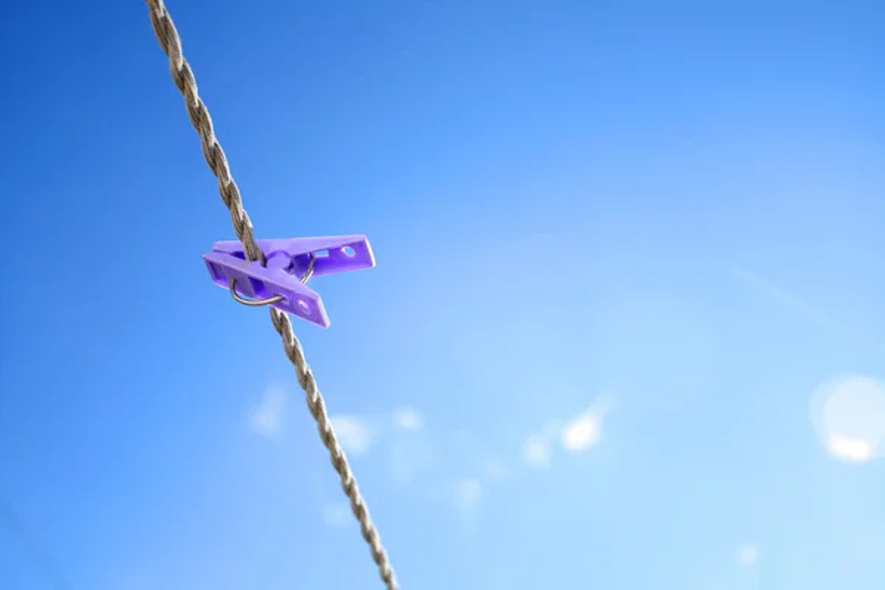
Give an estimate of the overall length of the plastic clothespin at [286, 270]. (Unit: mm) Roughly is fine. 57 mm
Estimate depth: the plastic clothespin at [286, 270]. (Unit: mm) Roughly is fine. 372 mm
